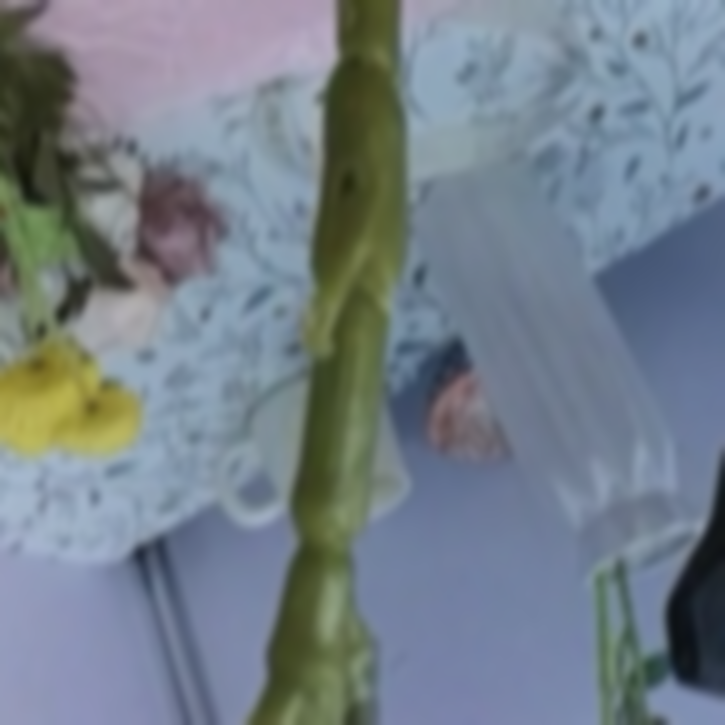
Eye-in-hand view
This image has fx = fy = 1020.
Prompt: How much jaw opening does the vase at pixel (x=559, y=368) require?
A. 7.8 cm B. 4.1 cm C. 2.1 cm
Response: A

